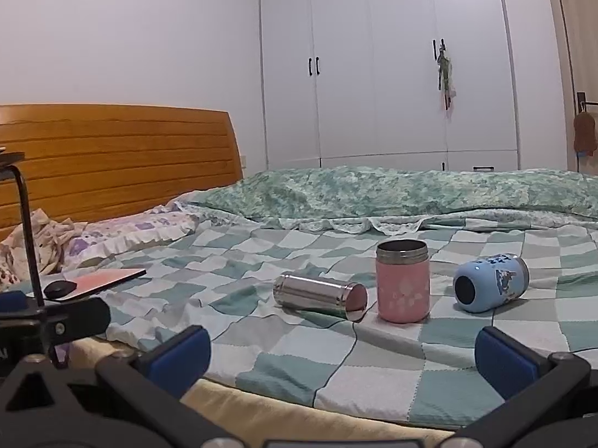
Query: Which is at less depth: the pink cup at (402,280) or the wooden headboard at (97,156)?
1) the wooden headboard
2) the pink cup
Result: 2
Query: Please, the length of the steel cup at (320,296)?
1) 0.161 m
2) 0.647 m
3) 0.080 m
4) 0.322 m
Result: 1
Query: Width across the steel cup at (320,296), please.
1) 0.033 m
2) 0.053 m
Result: 2
Query: Let me know the depth of the steel cup at (320,296).
1) 0.616 m
2) 1.353 m
Result: 1
Query: Please report the distance between the lens and the blue cup at (491,281).
1) 0.579 m
2) 1.124 m
3) 2.182 m
Result: 1
